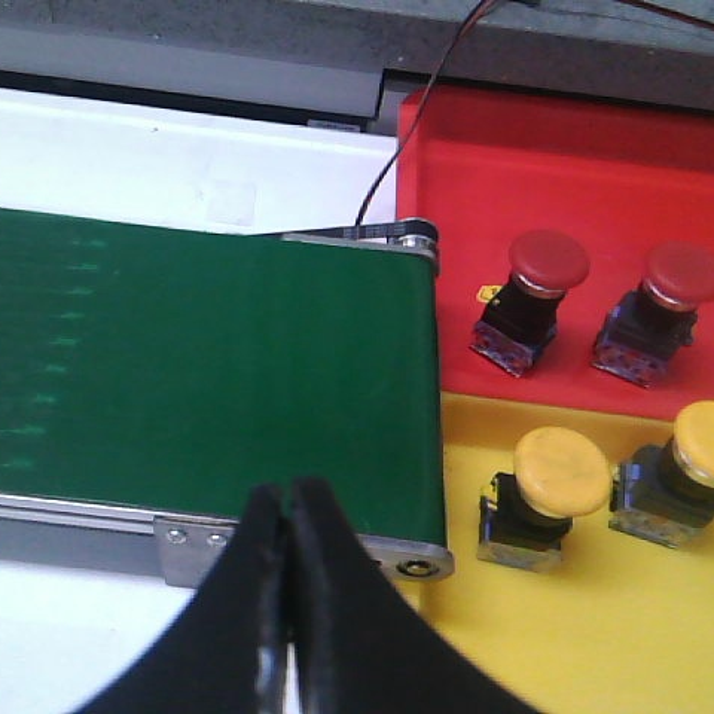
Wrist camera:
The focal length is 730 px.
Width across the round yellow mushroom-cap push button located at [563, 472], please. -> 0.037m.
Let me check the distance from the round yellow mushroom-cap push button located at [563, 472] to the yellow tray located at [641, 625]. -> 0.100m.
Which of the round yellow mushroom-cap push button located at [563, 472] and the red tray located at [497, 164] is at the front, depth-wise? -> The round yellow mushroom-cap push button.
